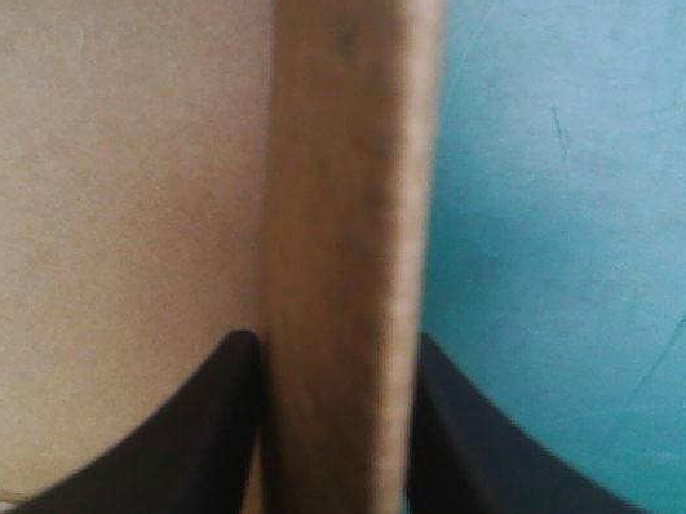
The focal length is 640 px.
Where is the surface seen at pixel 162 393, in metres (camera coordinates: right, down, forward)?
(-0.049, 0.036, 0.173)

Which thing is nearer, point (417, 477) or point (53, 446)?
point (417, 477)

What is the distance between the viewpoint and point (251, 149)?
0.499 feet

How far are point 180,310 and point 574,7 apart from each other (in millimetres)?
119

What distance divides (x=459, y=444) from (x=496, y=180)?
0.084 meters

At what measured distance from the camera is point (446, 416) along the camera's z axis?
0.090 m

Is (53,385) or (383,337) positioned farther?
(53,385)

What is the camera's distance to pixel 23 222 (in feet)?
0.533

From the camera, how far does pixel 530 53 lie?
144 mm

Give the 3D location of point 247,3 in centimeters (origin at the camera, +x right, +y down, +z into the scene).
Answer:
(-2.2, -5.8, 14.2)

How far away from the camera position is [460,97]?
0.148 meters

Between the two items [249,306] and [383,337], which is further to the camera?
[249,306]

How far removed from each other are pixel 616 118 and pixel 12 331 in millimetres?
162

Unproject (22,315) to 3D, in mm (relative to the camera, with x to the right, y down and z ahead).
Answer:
(-85, 16, 170)

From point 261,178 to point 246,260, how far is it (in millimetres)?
21

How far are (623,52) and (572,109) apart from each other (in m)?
0.016

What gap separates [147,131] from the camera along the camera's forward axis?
0.153 meters

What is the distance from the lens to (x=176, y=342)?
0.169 metres

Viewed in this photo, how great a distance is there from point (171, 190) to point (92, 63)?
0.035 metres

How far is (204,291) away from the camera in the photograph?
0.537 ft

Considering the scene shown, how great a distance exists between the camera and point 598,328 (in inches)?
6.36
